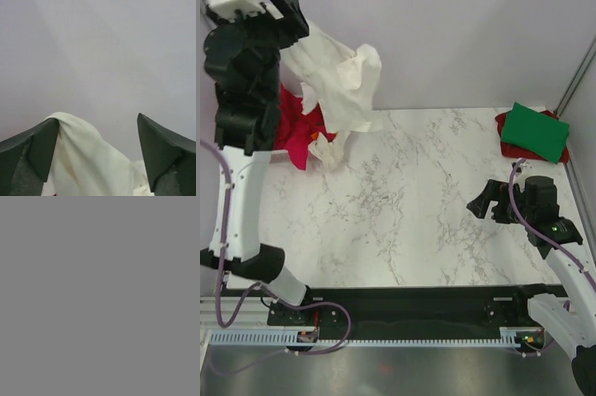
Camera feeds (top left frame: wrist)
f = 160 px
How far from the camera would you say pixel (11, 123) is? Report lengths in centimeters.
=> 60.1
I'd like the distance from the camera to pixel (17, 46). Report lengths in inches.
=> 18.0
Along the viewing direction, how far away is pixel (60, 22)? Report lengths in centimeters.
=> 42.6
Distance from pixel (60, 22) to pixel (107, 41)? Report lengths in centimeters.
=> 13.7
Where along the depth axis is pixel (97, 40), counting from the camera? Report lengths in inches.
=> 17.6
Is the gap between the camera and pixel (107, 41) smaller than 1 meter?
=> Yes
